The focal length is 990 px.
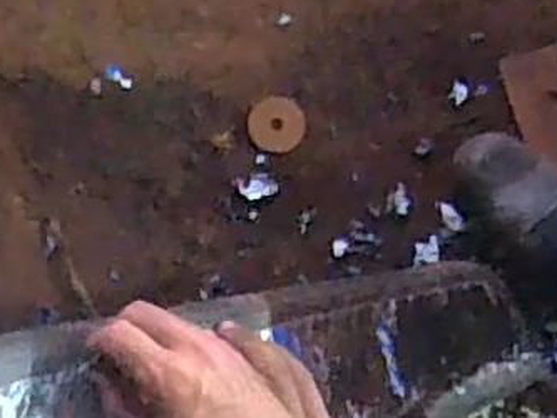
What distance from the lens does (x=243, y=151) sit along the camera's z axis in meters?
1.186

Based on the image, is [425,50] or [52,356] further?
[425,50]

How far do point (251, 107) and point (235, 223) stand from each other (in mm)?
141

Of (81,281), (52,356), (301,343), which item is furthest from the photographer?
(81,281)

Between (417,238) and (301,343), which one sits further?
(417,238)

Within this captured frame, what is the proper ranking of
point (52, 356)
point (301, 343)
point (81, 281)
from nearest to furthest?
point (52, 356) < point (301, 343) < point (81, 281)

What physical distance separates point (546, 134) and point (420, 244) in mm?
217

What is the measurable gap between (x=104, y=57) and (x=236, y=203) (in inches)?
9.31

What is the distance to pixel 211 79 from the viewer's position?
1194 millimetres

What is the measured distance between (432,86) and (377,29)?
0.316ft

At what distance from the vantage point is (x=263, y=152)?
1183mm

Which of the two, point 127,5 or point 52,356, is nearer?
point 52,356

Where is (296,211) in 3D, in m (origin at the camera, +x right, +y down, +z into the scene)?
(0.022, 0.003, 1.174)

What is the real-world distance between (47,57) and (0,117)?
0.300 feet

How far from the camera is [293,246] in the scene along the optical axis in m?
1.164

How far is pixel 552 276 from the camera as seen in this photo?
114.3cm

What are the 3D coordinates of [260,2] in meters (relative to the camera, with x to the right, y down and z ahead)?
(-0.023, -0.251, 1.204)

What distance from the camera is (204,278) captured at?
1.154 metres

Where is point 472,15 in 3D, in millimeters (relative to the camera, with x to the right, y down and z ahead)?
(235, -235, 1217)

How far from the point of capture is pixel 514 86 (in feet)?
3.965

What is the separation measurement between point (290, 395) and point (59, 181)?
0.630m

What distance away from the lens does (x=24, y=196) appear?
1147mm

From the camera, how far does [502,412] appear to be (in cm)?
115.5
